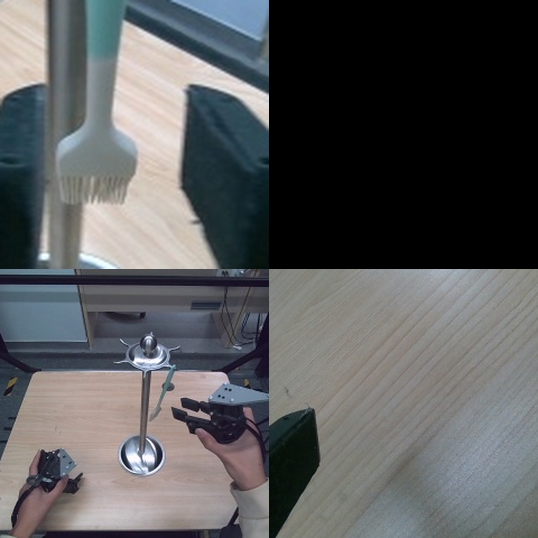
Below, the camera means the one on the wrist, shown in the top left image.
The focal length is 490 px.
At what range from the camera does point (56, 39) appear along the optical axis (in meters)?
0.180

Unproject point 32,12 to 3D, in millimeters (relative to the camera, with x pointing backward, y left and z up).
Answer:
(-693, 152, 181)

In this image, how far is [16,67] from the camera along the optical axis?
595mm

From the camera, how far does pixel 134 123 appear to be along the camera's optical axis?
1.790 feet

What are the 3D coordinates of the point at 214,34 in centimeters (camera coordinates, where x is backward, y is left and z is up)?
(-177.3, -28.4, 36.5)

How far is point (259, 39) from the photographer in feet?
5.530

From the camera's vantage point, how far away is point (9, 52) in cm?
61.7

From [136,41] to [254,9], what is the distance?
43.03 inches

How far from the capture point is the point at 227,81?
620mm

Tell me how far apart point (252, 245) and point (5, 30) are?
2.066 ft

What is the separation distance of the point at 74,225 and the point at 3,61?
1.304ft

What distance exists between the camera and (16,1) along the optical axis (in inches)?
28.10

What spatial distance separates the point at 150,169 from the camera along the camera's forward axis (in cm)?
50.0

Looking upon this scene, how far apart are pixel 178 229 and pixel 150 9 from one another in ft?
5.108

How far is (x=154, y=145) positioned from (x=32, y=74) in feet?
0.598

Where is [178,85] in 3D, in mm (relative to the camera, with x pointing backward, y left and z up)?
(-605, -53, 61)

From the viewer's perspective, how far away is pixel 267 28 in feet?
5.393
